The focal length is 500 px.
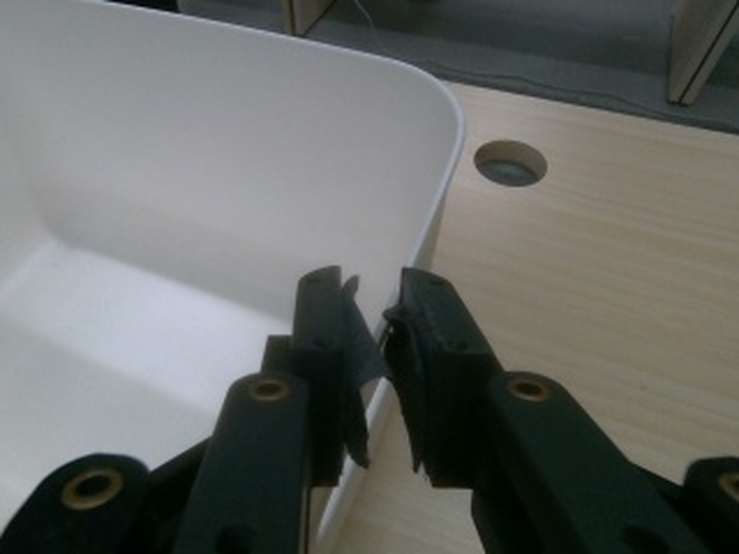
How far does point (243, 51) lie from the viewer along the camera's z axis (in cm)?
19.1

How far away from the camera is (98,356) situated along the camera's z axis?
10.07 inches

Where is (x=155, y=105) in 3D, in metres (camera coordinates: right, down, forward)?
(-0.099, -0.080, 0.223)

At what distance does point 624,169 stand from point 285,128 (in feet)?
0.84

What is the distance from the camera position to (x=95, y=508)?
51mm

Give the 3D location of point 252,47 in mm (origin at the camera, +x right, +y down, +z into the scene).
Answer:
(-45, -88, 189)

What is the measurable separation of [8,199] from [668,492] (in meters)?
0.32

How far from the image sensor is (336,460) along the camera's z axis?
0.08 metres

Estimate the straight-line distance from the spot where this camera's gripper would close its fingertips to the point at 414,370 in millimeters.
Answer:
29

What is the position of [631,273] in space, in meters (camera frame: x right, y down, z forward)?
(0.151, -0.002, 0.304)

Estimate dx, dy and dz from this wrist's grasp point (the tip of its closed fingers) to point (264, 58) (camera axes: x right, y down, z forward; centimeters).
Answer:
(-3.9, -9.1, 7.8)

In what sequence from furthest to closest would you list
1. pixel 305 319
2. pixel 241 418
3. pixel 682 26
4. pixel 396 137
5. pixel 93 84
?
pixel 682 26 > pixel 93 84 > pixel 396 137 > pixel 305 319 > pixel 241 418

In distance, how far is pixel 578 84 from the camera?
5.112 ft

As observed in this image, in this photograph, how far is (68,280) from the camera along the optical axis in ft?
0.93

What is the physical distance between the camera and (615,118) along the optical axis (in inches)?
15.33

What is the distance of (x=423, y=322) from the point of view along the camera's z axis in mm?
86

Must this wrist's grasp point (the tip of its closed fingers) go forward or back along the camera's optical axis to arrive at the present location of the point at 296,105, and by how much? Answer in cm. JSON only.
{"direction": "forward", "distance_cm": 8.9}

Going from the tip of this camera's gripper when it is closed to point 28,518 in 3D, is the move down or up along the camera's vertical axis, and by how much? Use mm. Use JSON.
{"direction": "down", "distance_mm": 19}

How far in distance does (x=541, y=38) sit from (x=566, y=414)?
1.90 m

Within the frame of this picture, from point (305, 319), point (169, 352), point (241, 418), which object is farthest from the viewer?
point (169, 352)

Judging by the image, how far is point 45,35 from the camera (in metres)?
0.22

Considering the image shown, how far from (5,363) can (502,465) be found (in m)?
0.28

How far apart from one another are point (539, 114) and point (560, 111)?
17 millimetres

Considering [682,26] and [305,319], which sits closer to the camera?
[305,319]

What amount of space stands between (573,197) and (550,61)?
149.6 centimetres

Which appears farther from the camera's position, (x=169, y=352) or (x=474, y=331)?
(x=169, y=352)

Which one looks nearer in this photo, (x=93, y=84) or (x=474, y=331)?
(x=474, y=331)
